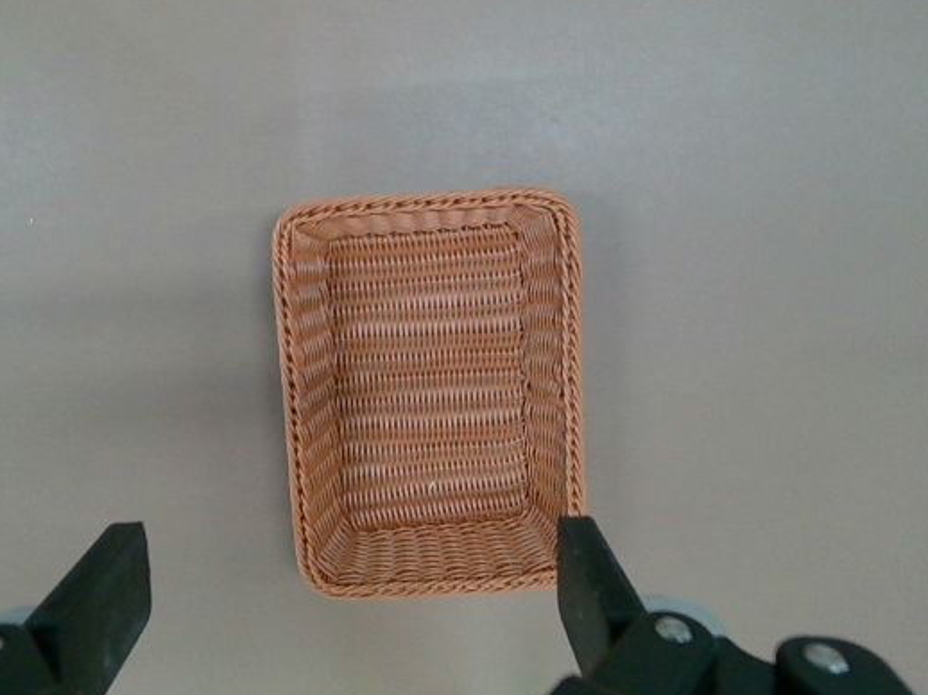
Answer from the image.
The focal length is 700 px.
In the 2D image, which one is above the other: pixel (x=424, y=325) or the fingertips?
pixel (x=424, y=325)
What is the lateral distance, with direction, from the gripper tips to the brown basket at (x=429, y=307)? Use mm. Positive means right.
40
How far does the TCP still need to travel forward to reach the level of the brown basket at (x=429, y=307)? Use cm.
44.6
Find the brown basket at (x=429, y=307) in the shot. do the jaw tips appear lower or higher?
lower
